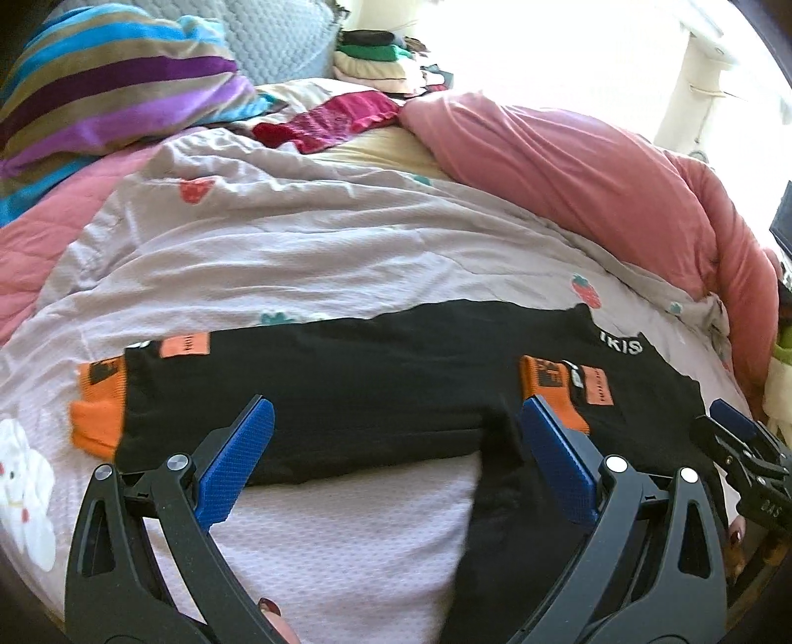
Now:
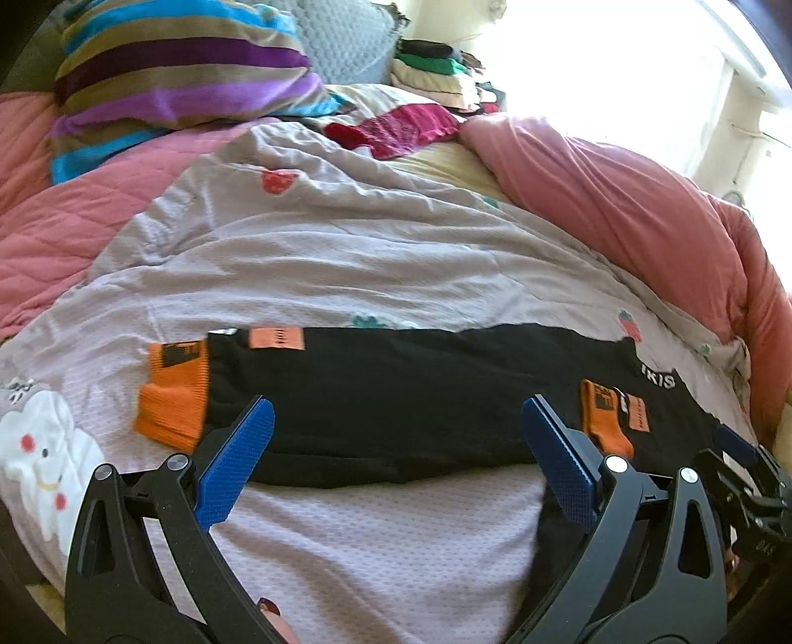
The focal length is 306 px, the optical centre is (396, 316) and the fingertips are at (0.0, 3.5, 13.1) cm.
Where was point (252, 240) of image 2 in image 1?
[167, 252]
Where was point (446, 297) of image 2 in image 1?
[363, 283]
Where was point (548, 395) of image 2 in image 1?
[475, 377]
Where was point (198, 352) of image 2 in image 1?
[118, 367]
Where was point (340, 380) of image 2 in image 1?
[240, 380]
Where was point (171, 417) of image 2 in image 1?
[96, 430]
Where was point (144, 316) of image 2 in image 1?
[78, 339]
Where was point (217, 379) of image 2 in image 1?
[132, 390]
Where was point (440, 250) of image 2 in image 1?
[355, 235]
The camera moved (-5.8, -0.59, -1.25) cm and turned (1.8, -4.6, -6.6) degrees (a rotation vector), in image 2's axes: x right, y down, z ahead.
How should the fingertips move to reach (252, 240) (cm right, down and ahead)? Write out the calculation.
Same point in image 1: (167, 252)
Lens distortion: too large to triangulate
Estimated depth: about 26.5 cm
Right of the camera: about -13.9 cm
Down from the camera: about -7.3 cm
From the fingertips = (right, down, depth) - fingertips = (-13.9, -7.3, 26.5) - (0.0, 3.5, 13.1) = (-13.9, -10.8, 13.4) cm
Between the fingers? no
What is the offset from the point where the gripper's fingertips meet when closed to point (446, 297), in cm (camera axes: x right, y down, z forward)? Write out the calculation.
Same point in image 1: (363, 283)
Lens distortion: small
With the camera's turn undone = (363, 283) rotated by (-1.8, 4.6, 6.6) degrees = (391, 291)
Parallax in x = 391 - 446 = -55 px
Pixels from centre = 391 - 396 = -5 px
Depth = (focal length * move right - pixels from centre * move ahead) / parallax = (306 * (-5.8) - (-5) * (-1.25)) / (-55) = (-1774.8 - 6.25) / (-55) = -1781.05 / (-55) = 32.4 cm
Right of the camera = (x - centre x) * depth / focal length = (446 - 396) * 32.4 / 306 = 5.3 cm
Down from the camera = (y - centre y) * depth / focal length = (297 - 316) * 32.4 / 306 = -2.0 cm
From the fingertips = (right, down, depth) - fingertips = (5.3, -2.0, 32.4) - (0.0, 3.5, 13.1) = (5.3, -5.5, 19.3) cm
Between the fingers? no
